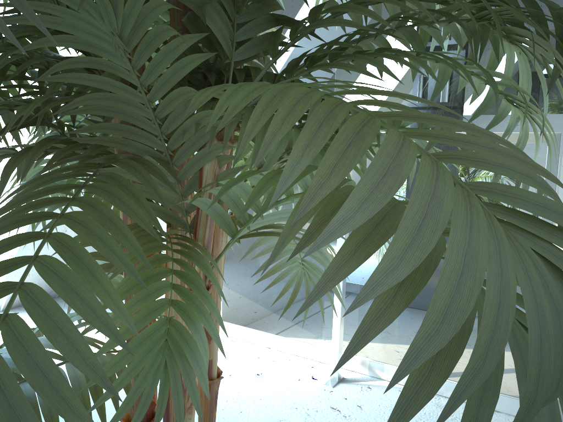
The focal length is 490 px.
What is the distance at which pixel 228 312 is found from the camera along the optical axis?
6.82 feet

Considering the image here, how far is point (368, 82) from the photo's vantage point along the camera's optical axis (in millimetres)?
1685

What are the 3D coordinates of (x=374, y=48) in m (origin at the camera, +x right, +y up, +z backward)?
(0.11, 0.19, -0.57)

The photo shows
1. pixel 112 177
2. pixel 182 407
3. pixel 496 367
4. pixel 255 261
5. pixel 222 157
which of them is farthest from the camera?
pixel 255 261

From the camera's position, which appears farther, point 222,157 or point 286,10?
point 286,10

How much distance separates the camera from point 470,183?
214mm

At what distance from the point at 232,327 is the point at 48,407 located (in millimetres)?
1650

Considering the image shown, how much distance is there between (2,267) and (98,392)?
0.20 meters

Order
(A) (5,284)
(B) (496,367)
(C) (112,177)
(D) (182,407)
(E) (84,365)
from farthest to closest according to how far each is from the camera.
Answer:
(C) (112,177)
(D) (182,407)
(A) (5,284)
(E) (84,365)
(B) (496,367)

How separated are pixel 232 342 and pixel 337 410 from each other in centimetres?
65

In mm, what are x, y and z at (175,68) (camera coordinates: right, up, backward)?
(-91, 122, -420)

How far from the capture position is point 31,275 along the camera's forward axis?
7.50ft

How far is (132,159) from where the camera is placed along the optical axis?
0.49 meters

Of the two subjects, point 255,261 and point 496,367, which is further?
point 255,261

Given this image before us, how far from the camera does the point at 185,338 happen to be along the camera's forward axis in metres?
0.40

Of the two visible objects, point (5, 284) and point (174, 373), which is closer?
point (5, 284)

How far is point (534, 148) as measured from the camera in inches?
56.4

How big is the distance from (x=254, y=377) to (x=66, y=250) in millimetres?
1462

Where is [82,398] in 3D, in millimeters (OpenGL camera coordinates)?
(-190, -179, -466)

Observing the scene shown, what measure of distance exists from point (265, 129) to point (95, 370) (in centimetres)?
26

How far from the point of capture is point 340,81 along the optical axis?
332mm

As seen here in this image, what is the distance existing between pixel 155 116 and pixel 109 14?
11 cm

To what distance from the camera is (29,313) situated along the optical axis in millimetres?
314
